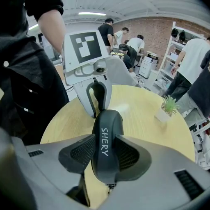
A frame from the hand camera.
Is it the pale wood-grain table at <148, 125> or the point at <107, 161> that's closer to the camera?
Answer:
the point at <107, 161>
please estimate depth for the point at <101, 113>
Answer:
14.5 cm
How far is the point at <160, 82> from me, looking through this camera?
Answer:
140.4 cm
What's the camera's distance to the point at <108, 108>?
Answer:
21.6 cm
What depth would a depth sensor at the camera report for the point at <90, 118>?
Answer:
19.0 cm
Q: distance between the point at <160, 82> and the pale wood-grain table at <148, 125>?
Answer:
207.9 cm
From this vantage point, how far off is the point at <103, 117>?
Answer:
13.2 cm
